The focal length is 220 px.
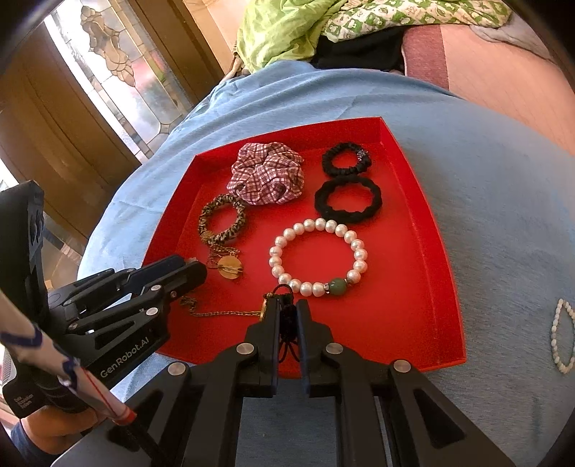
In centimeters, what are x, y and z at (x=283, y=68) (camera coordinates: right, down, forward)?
(-0.1, -45.1, 41.8)

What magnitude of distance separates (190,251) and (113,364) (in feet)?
0.503

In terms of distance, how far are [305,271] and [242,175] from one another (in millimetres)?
111

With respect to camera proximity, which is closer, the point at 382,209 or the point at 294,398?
the point at 294,398

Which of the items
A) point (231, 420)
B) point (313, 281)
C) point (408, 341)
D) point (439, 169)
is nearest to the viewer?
point (231, 420)

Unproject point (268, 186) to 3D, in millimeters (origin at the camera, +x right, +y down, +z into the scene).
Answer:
(-14, -55, 193)

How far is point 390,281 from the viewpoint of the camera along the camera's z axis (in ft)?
0.453

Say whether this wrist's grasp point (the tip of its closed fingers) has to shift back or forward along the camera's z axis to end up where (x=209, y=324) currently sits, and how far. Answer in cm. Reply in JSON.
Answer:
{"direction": "forward", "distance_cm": 3.1}

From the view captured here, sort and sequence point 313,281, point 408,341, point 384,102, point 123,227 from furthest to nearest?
point 123,227
point 384,102
point 313,281
point 408,341

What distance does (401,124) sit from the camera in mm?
235

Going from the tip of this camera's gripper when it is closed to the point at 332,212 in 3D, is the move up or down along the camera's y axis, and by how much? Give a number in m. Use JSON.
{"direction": "up", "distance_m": 0.065}

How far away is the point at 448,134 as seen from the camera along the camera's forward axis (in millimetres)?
200

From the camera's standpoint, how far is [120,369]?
7.0 cm

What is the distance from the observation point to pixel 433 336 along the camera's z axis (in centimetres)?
10.7

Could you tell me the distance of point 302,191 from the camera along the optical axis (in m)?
0.207

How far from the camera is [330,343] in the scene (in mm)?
82

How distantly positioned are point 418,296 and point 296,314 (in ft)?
0.279

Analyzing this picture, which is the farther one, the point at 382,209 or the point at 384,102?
the point at 384,102

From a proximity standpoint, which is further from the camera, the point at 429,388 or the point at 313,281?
the point at 313,281

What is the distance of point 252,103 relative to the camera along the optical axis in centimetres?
36.6

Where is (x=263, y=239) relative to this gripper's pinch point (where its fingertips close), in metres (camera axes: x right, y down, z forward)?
(-0.018, -0.044, 0.061)

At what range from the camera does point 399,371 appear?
6.2 cm

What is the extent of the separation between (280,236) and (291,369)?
101mm

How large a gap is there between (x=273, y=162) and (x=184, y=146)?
0.281 metres

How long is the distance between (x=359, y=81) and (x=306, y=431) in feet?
1.692

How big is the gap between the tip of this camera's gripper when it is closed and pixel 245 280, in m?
0.056

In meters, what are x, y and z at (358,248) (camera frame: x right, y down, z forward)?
(0.054, 0.001, 0.151)
